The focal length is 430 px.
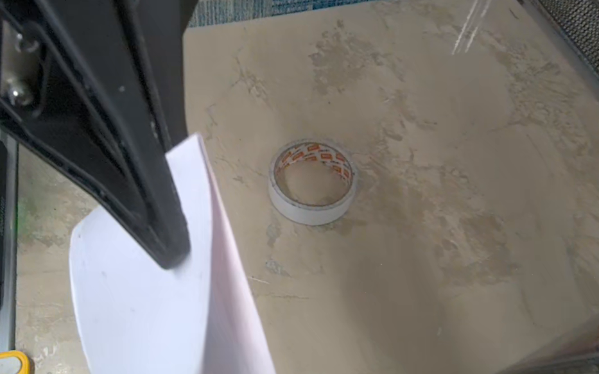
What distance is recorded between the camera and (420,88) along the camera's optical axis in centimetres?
58.8

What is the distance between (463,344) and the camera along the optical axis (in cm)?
39.6

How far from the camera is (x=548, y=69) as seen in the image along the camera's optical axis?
63.2 centimetres

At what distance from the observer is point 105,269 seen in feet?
0.452

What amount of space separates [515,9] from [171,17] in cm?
70.1

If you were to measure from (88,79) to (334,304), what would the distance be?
13.23 inches

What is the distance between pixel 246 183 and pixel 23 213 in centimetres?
23.5

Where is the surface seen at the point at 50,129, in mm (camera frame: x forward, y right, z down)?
(131, -78, -17)

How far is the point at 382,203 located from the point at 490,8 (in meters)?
0.381

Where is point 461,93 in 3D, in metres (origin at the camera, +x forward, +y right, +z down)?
(0.589, 0.195, -0.102)

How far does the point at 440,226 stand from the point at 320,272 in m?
0.137

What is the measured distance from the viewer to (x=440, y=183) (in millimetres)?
502

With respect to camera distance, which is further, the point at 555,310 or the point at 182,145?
the point at 555,310

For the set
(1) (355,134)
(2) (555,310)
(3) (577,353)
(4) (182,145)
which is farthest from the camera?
(1) (355,134)

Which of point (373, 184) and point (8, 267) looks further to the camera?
point (373, 184)

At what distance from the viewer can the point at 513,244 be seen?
46.4 cm

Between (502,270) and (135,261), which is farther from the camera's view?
(502,270)

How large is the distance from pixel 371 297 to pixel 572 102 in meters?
0.375

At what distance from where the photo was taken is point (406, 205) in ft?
1.569

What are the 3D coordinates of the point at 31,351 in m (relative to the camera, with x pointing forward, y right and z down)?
(0.341, -0.236, 0.135)

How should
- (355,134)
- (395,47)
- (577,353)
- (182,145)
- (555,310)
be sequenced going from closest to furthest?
(182,145) < (577,353) < (555,310) < (355,134) < (395,47)

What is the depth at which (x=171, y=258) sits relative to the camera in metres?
0.114

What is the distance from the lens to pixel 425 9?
0.684m
